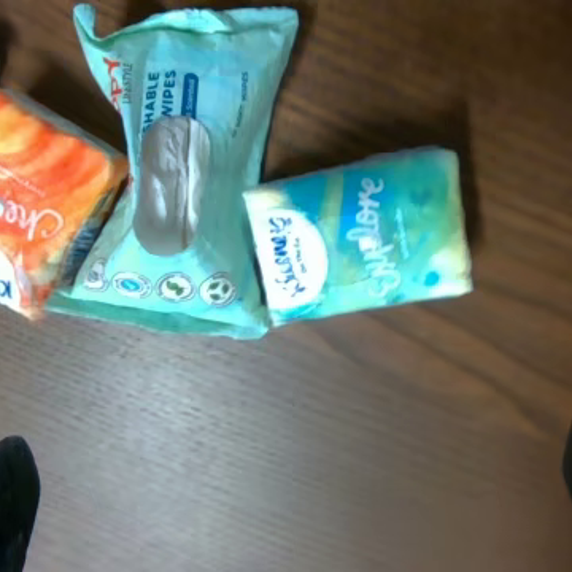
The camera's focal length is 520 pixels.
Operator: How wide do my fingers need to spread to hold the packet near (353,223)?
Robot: 5.0cm.
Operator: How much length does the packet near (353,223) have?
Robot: 7.0cm.
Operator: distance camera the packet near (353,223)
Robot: 17.5cm.
